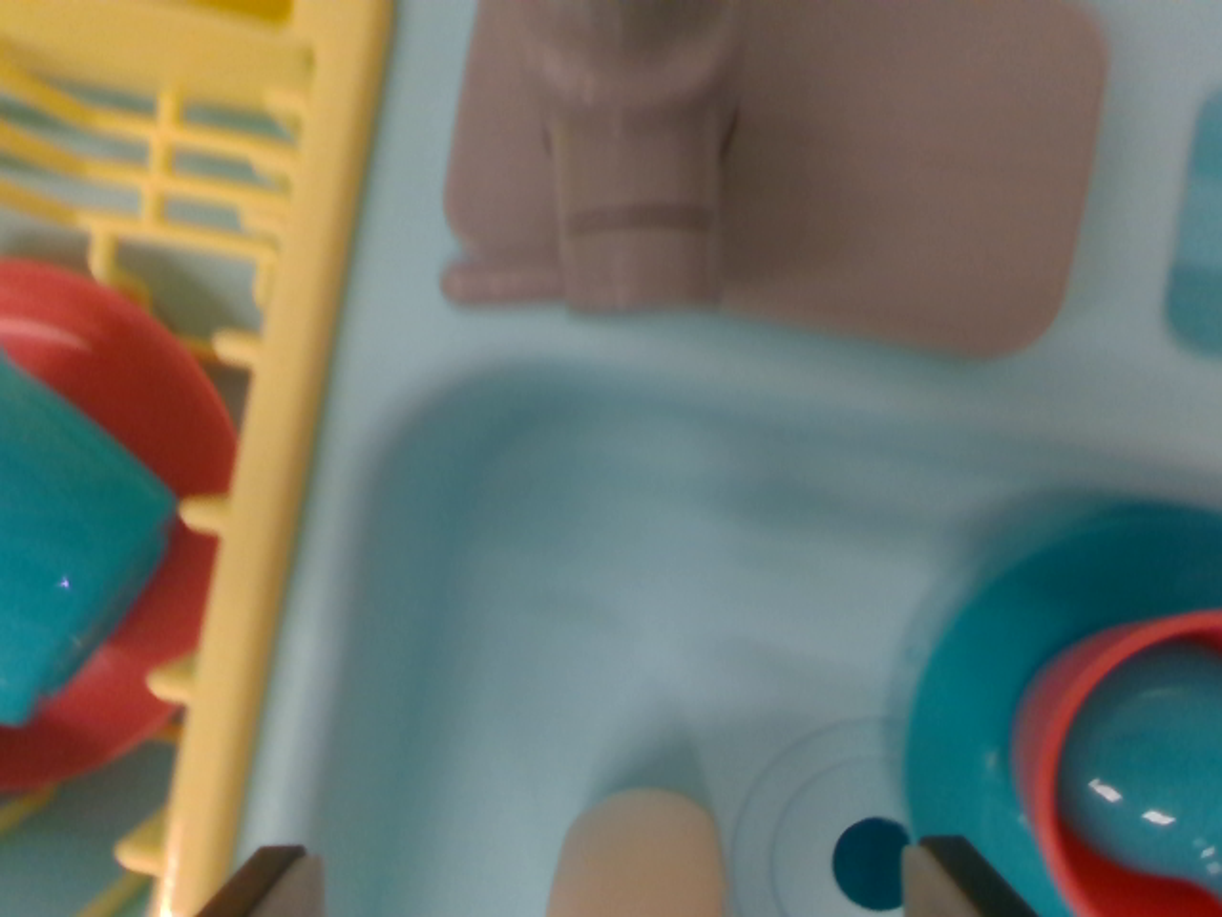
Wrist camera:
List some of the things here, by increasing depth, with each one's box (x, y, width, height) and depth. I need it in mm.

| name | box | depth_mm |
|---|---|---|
| red cup | [1012, 611, 210, 306] | 197 |
| beige rounded object | [548, 789, 178, 128] | 199 |
| yellow dish rack | [0, 0, 393, 917] | 209 |
| red plate | [0, 260, 237, 531] | 216 |
| teal bowl | [903, 504, 319, 413] | 217 |
| light blue toy sink | [239, 0, 983, 917] | 232 |

